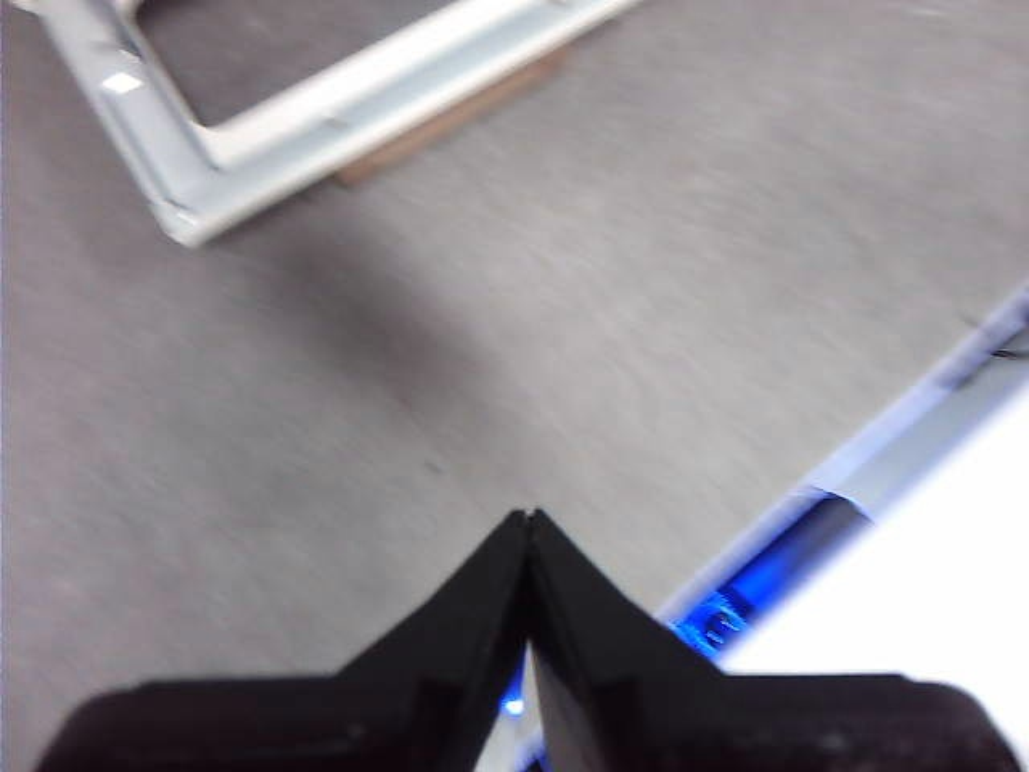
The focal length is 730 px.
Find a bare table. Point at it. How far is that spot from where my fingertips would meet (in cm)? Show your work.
Where the fingertips would meet: at (532, 562), depth ≈ 12.3 cm
Bare table: at (483, 354), depth ≈ 34.5 cm
Ahead = object depth − fingertip depth = 34.5 − 12.3 = 22.2 cm
Right of the fingertips ≈ -2.2 cm
Down from the fingertips ≈ -4.5 cm
Total distance = √(ahead² + right² + down²) = √(22.2² + (-2.2)² + (-4.5)²) = 22.8 cm
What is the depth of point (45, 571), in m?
0.32
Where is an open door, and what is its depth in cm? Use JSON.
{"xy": [241, 137], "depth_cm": 32.0}
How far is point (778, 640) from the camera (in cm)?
31.2
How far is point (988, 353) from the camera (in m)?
0.35
